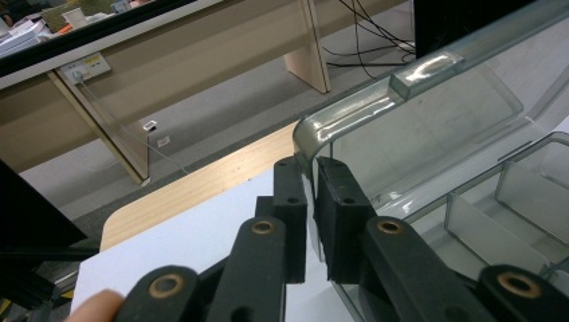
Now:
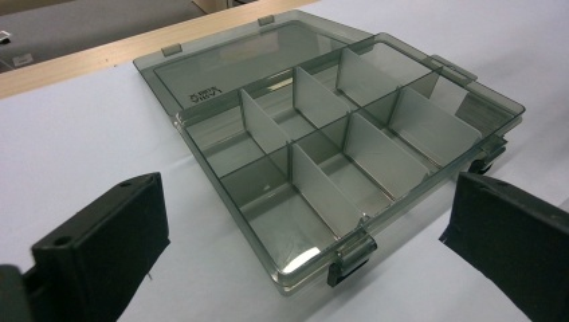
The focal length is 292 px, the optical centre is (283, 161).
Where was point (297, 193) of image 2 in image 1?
out of view
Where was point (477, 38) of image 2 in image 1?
out of view
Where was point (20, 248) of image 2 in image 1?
out of view
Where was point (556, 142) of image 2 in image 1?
out of view
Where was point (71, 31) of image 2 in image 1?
[196, 113]
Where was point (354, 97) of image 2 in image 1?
[527, 212]
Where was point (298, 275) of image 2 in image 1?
out of view
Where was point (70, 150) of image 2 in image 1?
hidden
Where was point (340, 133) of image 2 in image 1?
hidden
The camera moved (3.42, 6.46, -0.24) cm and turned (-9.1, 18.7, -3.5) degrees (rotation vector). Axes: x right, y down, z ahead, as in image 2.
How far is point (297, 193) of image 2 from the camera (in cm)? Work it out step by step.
In image 1: out of view, so can't triangulate
Depth by eye ≈ 19.8 cm
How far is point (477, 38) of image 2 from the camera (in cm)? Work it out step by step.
In image 1: out of view, so can't triangulate
Depth by eye ≈ 33.7 cm
